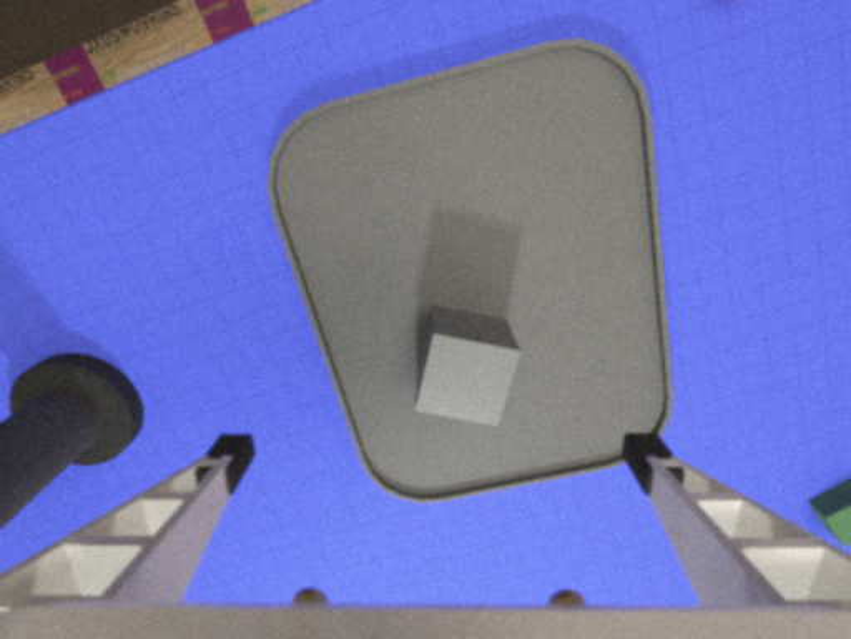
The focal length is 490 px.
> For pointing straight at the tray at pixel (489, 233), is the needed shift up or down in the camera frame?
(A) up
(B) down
(A)
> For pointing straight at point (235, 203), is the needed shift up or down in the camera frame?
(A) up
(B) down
(A)
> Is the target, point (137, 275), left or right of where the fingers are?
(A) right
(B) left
(B)
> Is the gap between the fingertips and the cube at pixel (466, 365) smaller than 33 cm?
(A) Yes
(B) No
(A)
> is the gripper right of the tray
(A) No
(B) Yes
(A)
